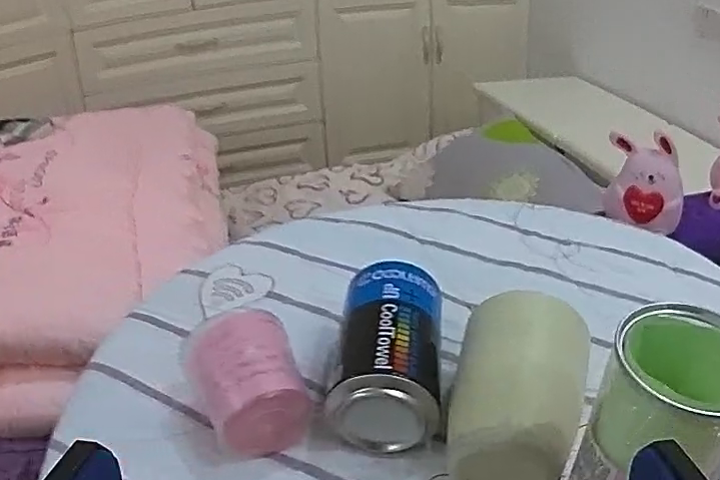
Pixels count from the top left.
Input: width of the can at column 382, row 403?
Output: 56 millimeters or so.
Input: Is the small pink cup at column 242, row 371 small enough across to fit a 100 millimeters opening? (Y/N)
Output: Y.
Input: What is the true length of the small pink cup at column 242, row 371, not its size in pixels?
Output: About 87 millimeters, I think.
